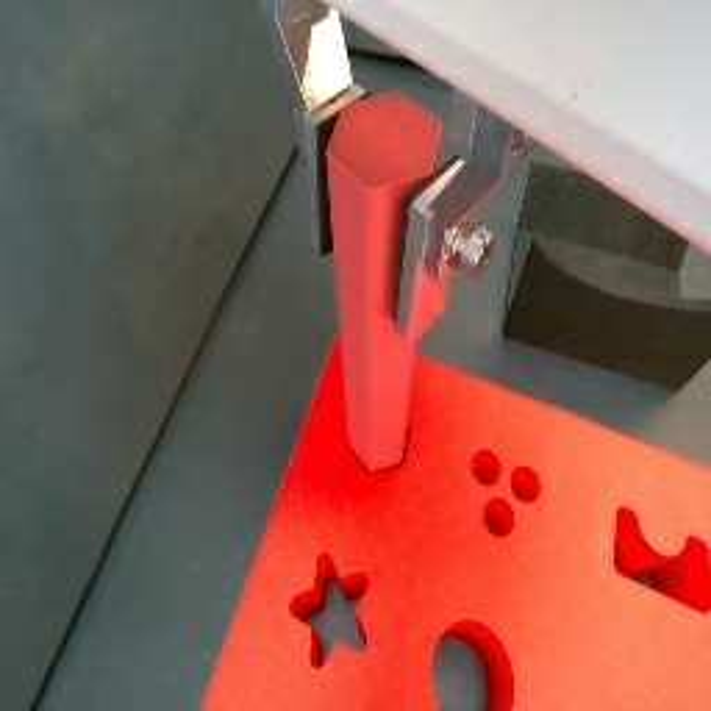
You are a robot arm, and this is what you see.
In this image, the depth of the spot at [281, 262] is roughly 36.0 centimetres.
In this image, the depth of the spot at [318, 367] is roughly 31.7 centimetres.
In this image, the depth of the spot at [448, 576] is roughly 20.8 centimetres.
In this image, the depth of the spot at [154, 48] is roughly 32.1 centimetres.
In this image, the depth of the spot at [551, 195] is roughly 33.8 centimetres.
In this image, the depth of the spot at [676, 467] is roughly 22.2 centimetres.
